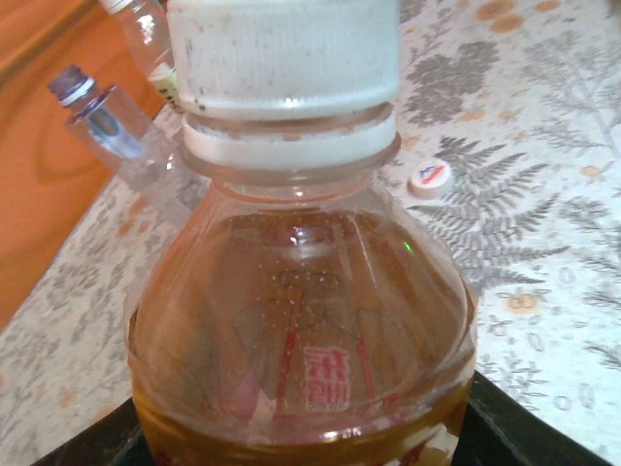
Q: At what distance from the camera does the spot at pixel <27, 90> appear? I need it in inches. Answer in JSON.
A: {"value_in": 21.6}
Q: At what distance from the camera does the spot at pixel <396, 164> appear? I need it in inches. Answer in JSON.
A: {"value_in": 13.2}
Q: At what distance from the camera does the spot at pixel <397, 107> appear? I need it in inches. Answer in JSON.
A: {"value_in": 15.1}
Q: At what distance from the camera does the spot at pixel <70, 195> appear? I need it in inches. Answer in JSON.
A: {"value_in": 23.3}
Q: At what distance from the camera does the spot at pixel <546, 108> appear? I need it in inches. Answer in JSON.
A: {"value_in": 11.7}
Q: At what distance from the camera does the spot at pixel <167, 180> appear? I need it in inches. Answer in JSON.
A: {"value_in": 13.7}
